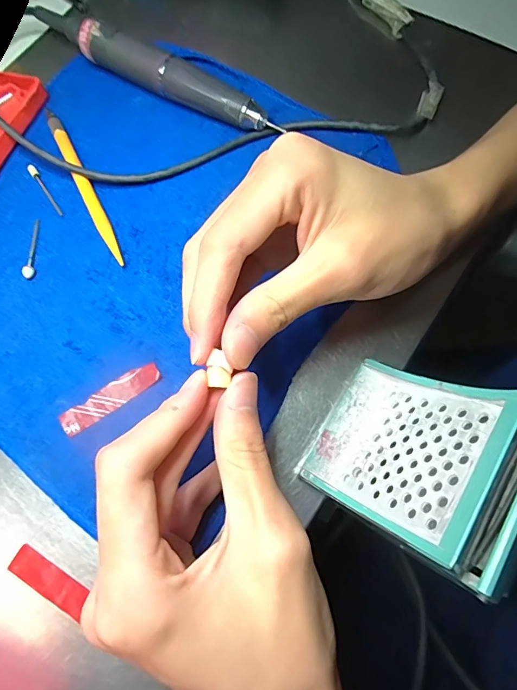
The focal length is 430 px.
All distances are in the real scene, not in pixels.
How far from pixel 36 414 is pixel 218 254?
0.152m

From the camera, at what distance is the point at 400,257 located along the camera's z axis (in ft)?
0.577

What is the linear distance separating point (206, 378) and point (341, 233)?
7.8cm

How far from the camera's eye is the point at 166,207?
0.273 meters

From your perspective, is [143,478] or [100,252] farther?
[100,252]

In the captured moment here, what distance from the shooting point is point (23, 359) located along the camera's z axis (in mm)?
246

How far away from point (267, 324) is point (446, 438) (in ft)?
0.317

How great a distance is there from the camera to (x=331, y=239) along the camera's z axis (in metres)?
0.168

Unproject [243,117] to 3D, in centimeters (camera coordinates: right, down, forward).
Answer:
(-1.0, -14.9, 27.6)

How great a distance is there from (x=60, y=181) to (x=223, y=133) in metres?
0.114

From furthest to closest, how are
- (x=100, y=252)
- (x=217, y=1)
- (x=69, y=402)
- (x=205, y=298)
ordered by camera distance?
(x=217, y=1) → (x=100, y=252) → (x=69, y=402) → (x=205, y=298)

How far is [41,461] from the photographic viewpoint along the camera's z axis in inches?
8.98

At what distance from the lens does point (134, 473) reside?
0.138 meters

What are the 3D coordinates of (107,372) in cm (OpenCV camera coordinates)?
(-8.6, 1.6, 24.2)

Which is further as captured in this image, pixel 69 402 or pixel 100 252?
pixel 100 252

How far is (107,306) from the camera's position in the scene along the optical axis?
0.832 feet

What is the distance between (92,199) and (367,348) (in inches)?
7.71

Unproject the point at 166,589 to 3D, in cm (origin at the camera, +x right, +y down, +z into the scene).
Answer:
(-2.8, 7.5, 13.2)

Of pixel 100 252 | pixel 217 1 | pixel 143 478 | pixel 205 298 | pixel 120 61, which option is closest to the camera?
pixel 143 478

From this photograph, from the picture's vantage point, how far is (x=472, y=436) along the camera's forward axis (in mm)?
183

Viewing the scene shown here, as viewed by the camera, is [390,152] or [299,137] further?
[390,152]

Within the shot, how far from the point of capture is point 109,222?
0.267 meters

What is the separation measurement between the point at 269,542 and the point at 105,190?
0.786 feet
